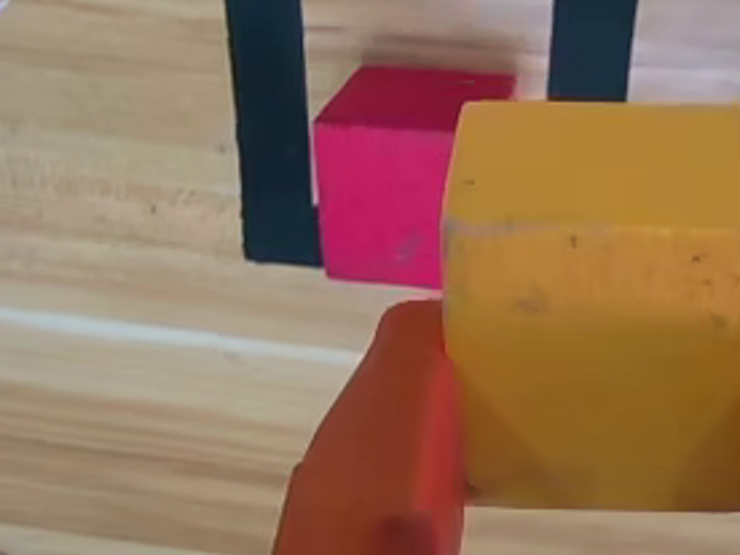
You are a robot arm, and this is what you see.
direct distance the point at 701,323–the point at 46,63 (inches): 9
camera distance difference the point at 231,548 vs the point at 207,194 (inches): 3
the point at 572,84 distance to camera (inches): 10
